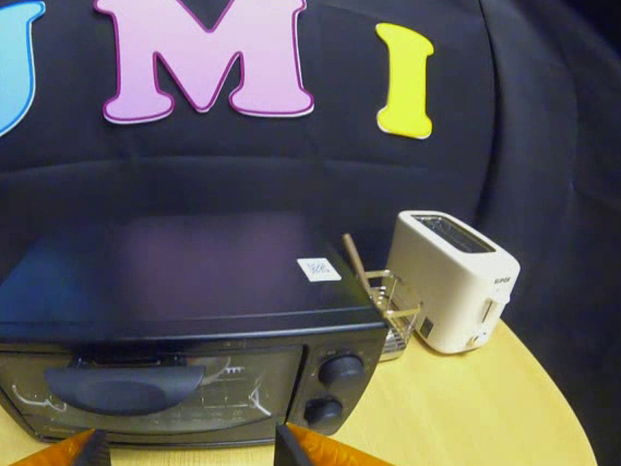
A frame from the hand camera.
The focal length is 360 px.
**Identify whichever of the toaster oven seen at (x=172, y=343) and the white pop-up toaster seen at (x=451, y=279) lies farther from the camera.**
the white pop-up toaster

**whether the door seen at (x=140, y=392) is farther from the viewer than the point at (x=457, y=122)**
no

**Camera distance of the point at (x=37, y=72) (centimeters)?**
43.2 centimeters

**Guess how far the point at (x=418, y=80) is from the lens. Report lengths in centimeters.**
75.8 centimeters

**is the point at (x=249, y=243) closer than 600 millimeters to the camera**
yes

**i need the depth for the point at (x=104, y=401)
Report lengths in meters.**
0.177 meters

